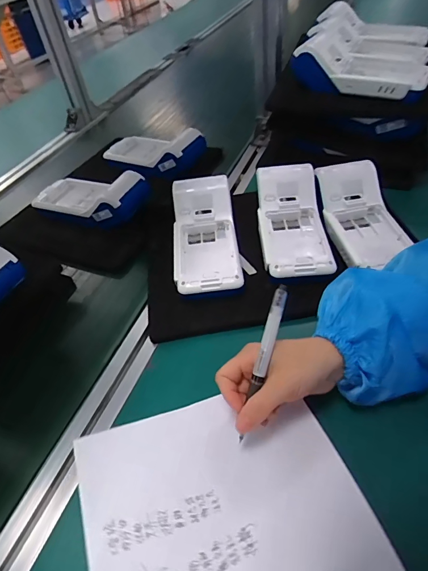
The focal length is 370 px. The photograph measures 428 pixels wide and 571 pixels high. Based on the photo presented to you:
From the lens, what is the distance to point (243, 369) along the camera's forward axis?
32.0cm

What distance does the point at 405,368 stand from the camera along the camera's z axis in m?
0.322

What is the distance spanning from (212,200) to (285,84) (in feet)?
0.730

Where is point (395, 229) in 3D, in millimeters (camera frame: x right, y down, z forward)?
(227, -71, 463)

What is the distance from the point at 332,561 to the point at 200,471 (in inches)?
4.56

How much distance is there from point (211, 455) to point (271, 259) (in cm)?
22.7

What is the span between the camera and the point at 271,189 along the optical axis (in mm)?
502

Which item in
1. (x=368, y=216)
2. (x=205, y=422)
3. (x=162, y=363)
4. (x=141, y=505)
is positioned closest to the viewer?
(x=141, y=505)

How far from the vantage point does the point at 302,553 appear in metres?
0.266

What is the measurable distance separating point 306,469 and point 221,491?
0.239 ft

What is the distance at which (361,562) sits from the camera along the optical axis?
0.838 ft

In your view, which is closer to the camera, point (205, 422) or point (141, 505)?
point (141, 505)

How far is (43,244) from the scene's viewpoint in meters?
0.557

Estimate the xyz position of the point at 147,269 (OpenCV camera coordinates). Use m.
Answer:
(-0.089, -0.022, 0.499)

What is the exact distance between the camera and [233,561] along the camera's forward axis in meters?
0.271

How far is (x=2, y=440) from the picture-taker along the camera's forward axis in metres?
0.383

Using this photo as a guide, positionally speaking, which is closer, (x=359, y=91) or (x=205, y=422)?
(x=205, y=422)

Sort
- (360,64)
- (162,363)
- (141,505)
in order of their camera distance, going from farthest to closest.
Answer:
(360,64) > (162,363) > (141,505)

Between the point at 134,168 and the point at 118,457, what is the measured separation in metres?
0.507

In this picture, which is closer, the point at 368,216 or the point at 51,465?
the point at 51,465

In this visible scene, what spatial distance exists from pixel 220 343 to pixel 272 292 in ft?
0.290

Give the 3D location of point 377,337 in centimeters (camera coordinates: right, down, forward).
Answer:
(13.1, 4.2, 29.6)

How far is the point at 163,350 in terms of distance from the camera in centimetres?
40.4
